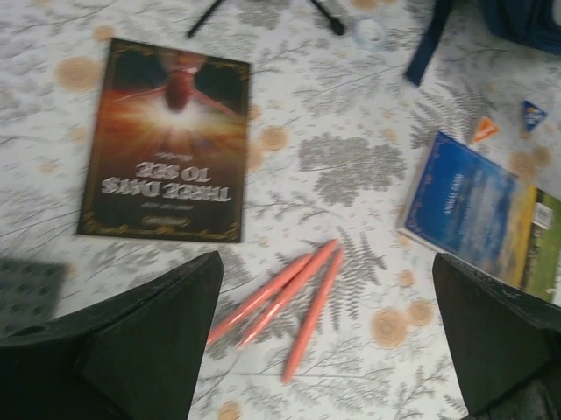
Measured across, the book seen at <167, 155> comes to 14.4 centimeters.
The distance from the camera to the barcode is 48.1 centimeters.
